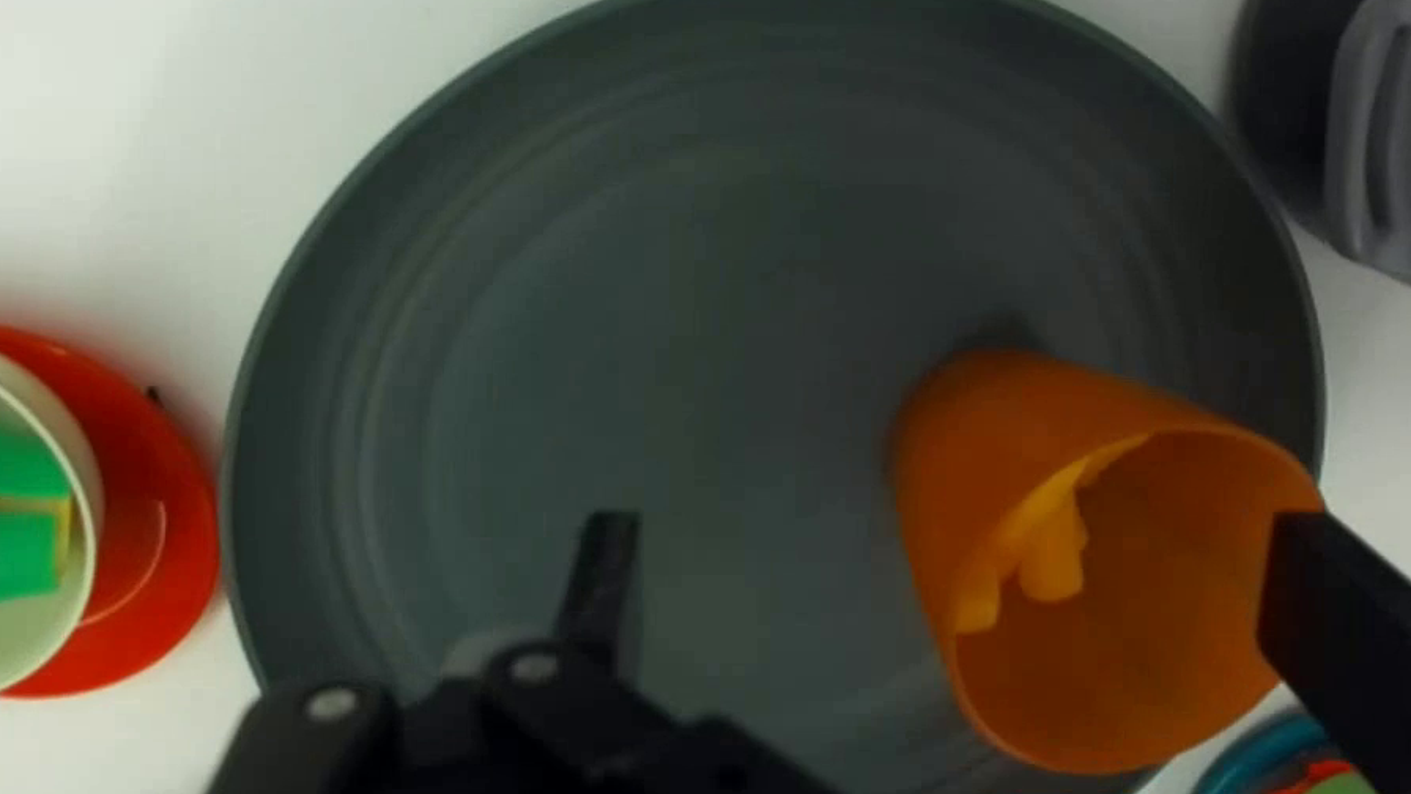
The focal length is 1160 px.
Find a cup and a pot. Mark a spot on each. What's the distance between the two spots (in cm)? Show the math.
Cup: pixel (996, 462), depth ≈ 22.9 cm
Pot: pixel (1295, 100), depth ≈ 23.8 cm
Difference across the image ≈ 9.8 cm
Depth difference = 23.8 - 22.9 = 0.9 cm
Distance = √(difference across the image² + depth difference²) = √(9.8² + 0.9²) = 9.8 cm
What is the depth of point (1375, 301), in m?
0.302
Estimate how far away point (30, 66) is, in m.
0.237
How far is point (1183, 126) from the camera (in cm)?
23.9
